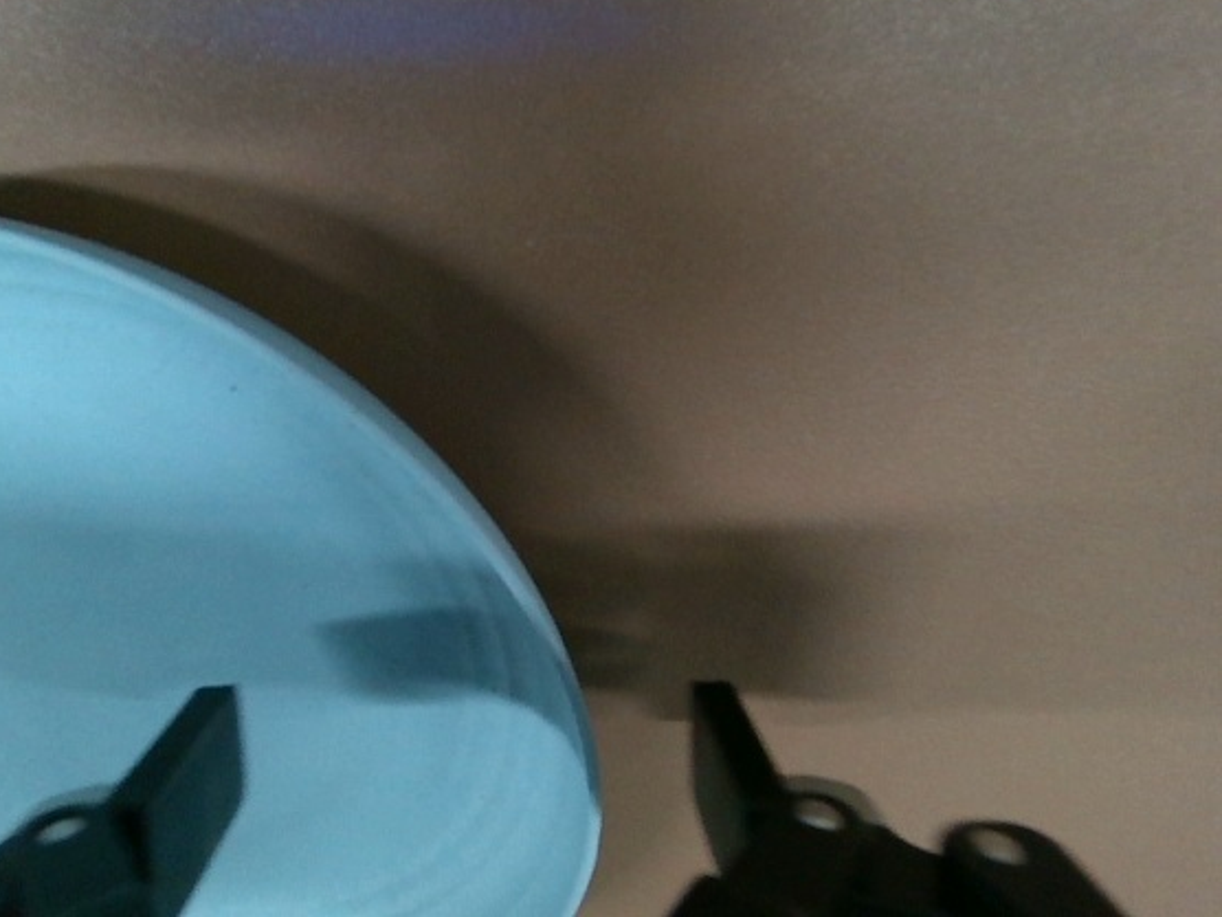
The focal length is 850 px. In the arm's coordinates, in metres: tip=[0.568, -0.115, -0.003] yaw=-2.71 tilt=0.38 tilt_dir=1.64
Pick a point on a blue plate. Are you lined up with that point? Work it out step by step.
Blue plate: pixel (102, 498)
Where the gripper would land: (467, 702)
Offset right in the picture ≈ -0.064 m
Offset up in the picture ≈ 0.044 m
Picture right, in the arm's axes = (cos(yaw), sin(yaw)) = (cos(-2.71), sin(-2.71)) = (-0.908, -0.418)
Picture up, in the arm's axes = (-sin(yaw), cos(yaw)) = (0.418, -0.908)
Move = offset right × picture right + offset up × picture up = -0.064 × (-0.908, -0.418) + 0.044 × (0.418, -0.908) = (0.077, -0.013) m
Goal = tip + move = (0.568, -0.115) + (0.077, -0.013) = (0.645, -0.128) m
Distance to move = √(0.077² + (-0.013)²) = 0.078 m
Lined up (within 0.02 m)? 0.078 ≥ 0.02, so no
